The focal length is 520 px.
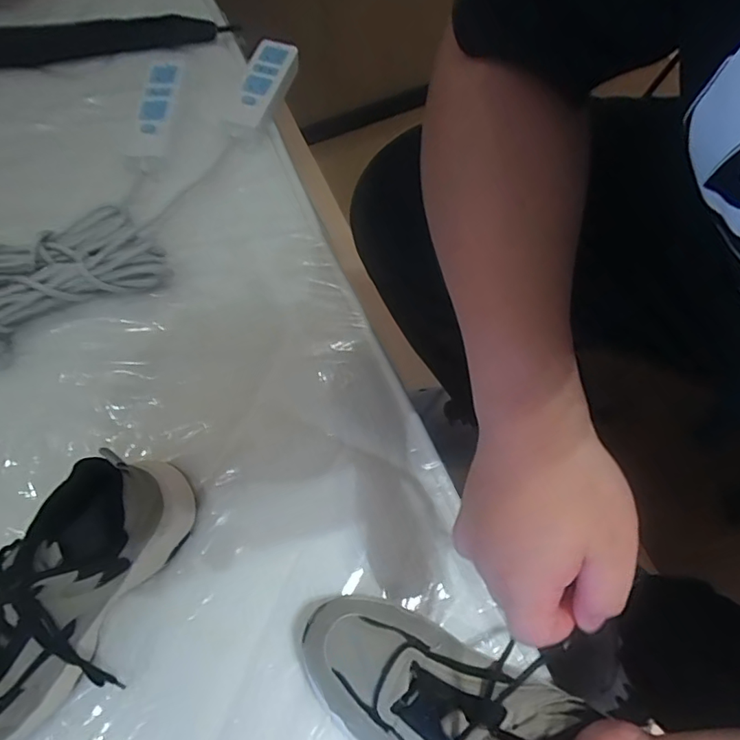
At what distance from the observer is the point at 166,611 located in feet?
1.389

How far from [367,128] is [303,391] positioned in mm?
1008

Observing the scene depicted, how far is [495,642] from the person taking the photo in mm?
437

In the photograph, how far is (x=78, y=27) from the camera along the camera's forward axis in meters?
0.657

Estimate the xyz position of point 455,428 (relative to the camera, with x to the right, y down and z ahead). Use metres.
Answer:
(0.112, 0.080, 0.694)

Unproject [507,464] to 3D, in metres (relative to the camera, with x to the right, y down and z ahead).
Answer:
(0.066, 0.047, 0.254)

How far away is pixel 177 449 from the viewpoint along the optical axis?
1.634ft

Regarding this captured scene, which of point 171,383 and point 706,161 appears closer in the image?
point 706,161

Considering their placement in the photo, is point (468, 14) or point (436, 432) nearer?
point (468, 14)

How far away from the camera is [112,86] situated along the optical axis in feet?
2.244

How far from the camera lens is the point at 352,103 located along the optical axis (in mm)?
1284

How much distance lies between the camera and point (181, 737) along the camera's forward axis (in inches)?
15.31

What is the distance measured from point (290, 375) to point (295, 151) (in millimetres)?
342

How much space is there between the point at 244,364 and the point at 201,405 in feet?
0.207

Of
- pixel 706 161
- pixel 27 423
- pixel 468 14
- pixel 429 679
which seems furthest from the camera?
pixel 27 423

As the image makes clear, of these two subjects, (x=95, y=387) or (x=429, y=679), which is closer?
(x=429, y=679)

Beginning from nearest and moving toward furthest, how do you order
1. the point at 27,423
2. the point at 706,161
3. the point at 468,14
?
1. the point at 706,161
2. the point at 468,14
3. the point at 27,423

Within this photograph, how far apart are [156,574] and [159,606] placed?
0.091 ft

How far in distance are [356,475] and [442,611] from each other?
0.142m

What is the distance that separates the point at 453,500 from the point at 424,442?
6.3cm

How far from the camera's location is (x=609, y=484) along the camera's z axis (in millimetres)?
250

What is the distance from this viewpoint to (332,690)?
367 mm

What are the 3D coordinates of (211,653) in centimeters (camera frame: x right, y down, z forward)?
(-13.6, 24.3, 41.6)
